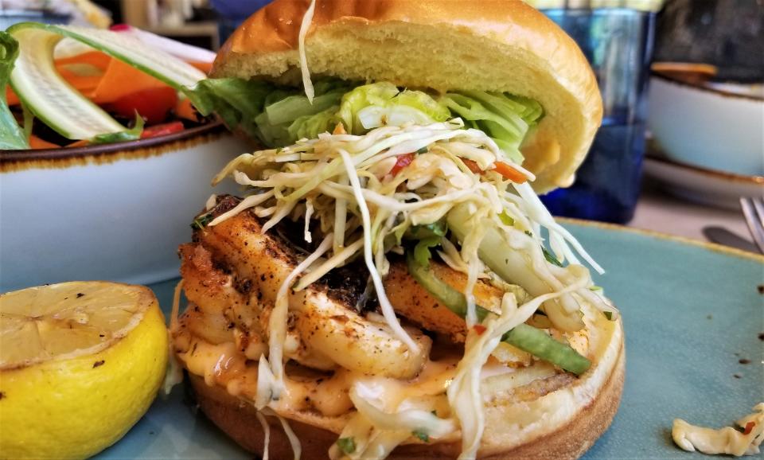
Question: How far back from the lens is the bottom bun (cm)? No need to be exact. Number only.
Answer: 24

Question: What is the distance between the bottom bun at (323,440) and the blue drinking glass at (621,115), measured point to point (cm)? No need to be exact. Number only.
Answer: 25

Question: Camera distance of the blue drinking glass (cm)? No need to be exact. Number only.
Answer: 42

